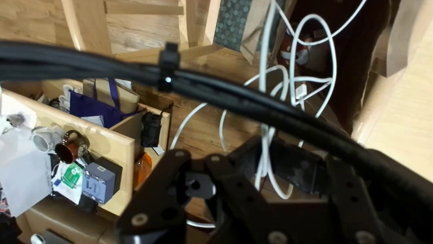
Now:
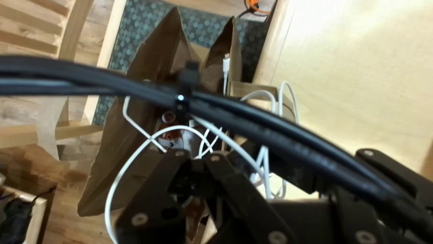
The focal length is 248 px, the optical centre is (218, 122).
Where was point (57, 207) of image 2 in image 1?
[176, 120]
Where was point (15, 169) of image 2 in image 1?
[141, 90]
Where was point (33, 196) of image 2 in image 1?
[160, 111]
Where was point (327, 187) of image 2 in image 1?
on the gripper
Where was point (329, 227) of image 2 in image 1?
on the gripper
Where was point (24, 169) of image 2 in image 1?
[147, 90]
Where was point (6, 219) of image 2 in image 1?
[144, 128]
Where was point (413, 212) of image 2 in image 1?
on the gripper
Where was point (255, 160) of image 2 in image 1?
moved
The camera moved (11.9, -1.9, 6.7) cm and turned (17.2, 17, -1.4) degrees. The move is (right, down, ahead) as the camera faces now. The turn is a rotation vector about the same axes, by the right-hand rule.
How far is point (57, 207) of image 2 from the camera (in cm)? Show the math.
In image 1: (176, 120)
Lens distortion: small
Without the rotation = (176, 120) rotated by (-17.2, -17, 1.4) degrees = (88, 199)
Shift in x = 88 − 57 = 31 px
Pixels from centre = 88 − 218 = -130 px
Depth = (focal length × move right − pixels from centre × move ahead) ÷ shift = (248 × 11.9 − (-130) × 6.7) ÷ 31 = (2951.2 − (-871)) ÷ 31 = 3822.2 ÷ 31 = 123.3 cm
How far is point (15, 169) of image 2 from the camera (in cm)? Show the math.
In image 1: (141, 90)
Lens distortion: small
Without the rotation = (141, 90) rotated by (-17.2, -17, 1.4) degrees = (48, 163)
Shift in x = 48 − 15 = 33 px
Pixels from centre = 48 − 218 = -170 px
Depth = (focal length × move right − pixels from centre × move ahead) ÷ shift = (248 × 11.9 − (-170) × 6.7) ÷ 33 = (2951.2 − (-1139)) ÷ 33 = 4090.2 ÷ 33 = 123.9 cm
